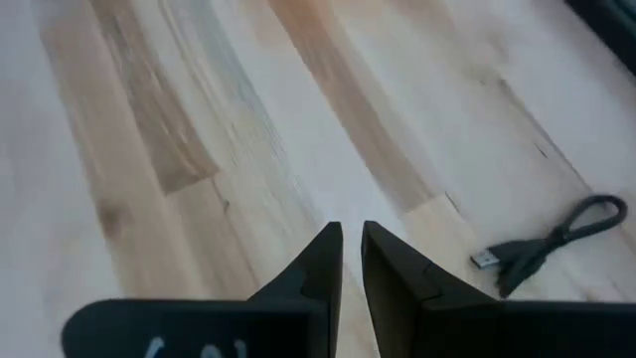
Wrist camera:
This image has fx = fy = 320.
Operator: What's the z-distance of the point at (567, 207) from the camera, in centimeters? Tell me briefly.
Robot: Roughly 22 cm.
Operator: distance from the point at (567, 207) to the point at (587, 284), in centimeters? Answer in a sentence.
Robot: It's about 5 cm.
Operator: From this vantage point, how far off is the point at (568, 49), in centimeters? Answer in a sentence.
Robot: I'd estimate 26 cm.
